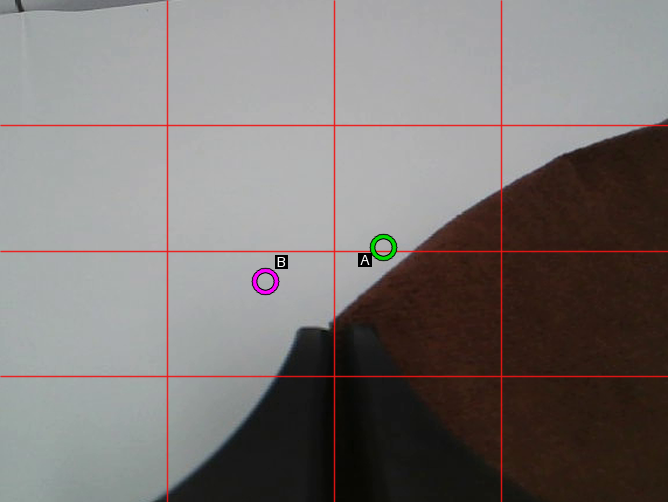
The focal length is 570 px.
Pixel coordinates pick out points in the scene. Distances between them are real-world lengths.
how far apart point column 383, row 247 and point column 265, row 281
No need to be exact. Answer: 67 millimeters
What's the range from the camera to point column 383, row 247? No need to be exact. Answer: 313 millimeters
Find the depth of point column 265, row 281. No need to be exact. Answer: 296 millimeters
